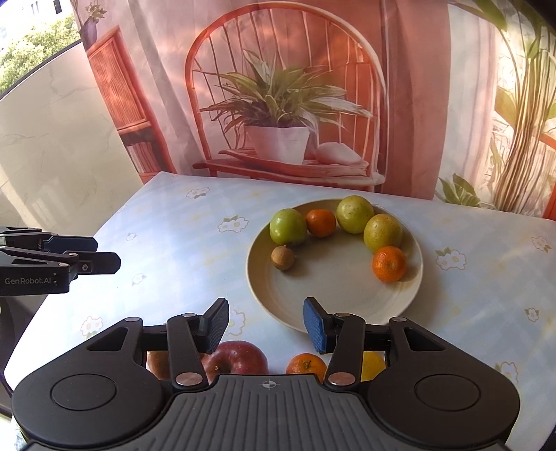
real distance pixel (230,283) to pixel (218,115) = 38.8 centimeters
camera range to pixel (340,282) = 27.3 centimeters
estimated depth of pixel (230,283) = 30.9 centimeters
range delta pixel (218,115) minus pixel (281,260) = 22.3 centimeters
pixel (358,33) camera depth = 28.3 centimeters
closer to viewer pixel (434,94) vs pixel (197,104) = Pixel (434,94)
pixel (358,33) ↔ pixel (197,104) distance = 36.8 centimeters
